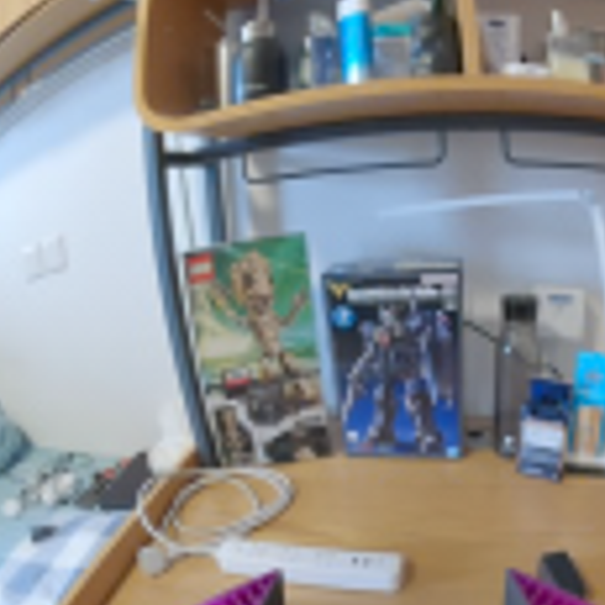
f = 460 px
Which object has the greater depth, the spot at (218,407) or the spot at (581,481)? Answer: the spot at (218,407)
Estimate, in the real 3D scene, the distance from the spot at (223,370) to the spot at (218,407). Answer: around 6.4 centimeters
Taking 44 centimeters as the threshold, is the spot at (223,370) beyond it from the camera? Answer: yes
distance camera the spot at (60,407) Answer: around 119.2 centimeters
